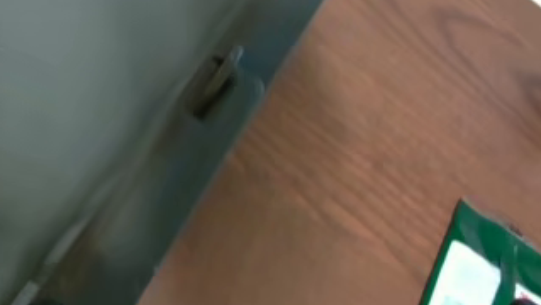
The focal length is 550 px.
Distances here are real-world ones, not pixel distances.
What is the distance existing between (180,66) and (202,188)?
0.971 feet

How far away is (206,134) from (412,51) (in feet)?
1.397

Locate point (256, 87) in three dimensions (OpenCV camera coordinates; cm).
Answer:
(-0.4, -1.7, 14.2)

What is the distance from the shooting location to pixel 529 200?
0.523 metres

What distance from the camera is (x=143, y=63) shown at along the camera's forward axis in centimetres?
40.5

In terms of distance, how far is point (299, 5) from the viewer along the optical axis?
16.1cm

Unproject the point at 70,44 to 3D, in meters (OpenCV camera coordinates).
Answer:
(-0.142, -0.077, 0.390)

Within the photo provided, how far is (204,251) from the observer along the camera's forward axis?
408 millimetres

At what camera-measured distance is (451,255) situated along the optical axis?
18.52 inches

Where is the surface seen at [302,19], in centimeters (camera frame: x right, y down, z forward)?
(0.9, -3.9, 16.1)

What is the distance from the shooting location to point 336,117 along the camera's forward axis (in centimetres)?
47.4

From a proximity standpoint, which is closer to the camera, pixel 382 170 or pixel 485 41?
pixel 382 170

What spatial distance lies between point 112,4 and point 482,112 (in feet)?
1.158

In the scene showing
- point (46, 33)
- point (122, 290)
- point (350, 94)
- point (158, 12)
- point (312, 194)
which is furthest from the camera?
point (350, 94)

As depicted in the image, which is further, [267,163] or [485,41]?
[485,41]

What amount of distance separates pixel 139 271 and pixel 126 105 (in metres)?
0.286

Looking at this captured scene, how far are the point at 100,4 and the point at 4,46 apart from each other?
0.243ft

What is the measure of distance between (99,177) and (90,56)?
8.8 centimetres

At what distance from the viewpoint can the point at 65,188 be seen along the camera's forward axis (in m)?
0.365

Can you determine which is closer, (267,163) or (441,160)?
(267,163)

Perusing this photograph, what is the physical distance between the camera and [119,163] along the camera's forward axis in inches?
14.92

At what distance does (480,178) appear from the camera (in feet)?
1.670

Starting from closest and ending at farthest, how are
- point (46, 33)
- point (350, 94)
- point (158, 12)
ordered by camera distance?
point (46, 33), point (158, 12), point (350, 94)
